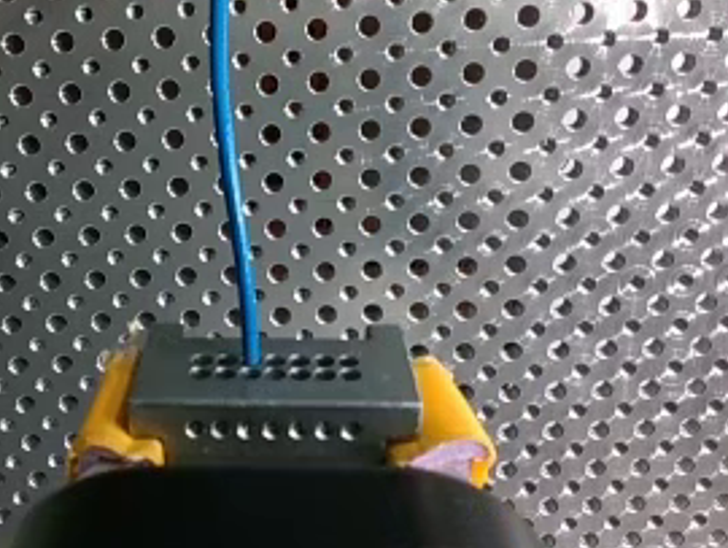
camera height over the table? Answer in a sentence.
The camera is 32.8 centimeters above the table.
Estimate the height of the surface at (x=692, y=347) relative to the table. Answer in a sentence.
Relative to the table, the height of the surface at (x=692, y=347) is 0.0 centimeters.
